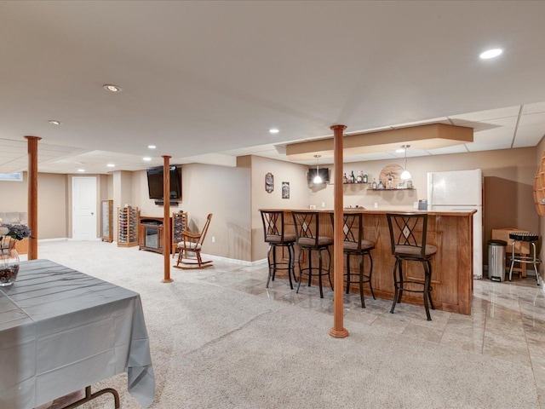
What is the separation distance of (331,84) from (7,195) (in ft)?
34.1

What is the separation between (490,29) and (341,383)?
2328 mm

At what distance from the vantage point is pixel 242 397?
2029 millimetres

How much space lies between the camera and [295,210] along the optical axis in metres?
4.41

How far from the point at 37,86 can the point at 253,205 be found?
4.43 meters

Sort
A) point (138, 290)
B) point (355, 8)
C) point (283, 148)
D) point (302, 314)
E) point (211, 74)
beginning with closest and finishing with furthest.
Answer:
point (355, 8) → point (211, 74) → point (302, 314) → point (138, 290) → point (283, 148)

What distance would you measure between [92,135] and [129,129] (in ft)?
2.02

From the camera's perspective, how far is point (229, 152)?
585 cm

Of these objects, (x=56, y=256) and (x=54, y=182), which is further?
(x=54, y=182)

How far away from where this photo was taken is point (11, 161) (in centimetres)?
609

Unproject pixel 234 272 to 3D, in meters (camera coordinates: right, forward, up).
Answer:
(-0.72, 5.61, -1.29)

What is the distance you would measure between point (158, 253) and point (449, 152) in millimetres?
6936

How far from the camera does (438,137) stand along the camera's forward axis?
4031 millimetres

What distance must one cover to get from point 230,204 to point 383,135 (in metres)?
3.48

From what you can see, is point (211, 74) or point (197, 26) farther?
point (211, 74)

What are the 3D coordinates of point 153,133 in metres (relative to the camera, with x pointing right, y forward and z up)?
(-1.34, 3.33, 0.80)

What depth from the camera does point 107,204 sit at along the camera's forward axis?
942 cm

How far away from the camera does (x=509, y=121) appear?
3709 mm

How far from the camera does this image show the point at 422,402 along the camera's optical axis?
1.97m

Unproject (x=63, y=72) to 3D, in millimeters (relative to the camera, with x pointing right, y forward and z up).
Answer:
(-1248, 1756, 790)

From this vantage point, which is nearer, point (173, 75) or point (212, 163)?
point (173, 75)

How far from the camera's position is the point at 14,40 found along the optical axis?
1401mm

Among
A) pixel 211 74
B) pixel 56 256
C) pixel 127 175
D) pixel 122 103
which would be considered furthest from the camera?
pixel 127 175
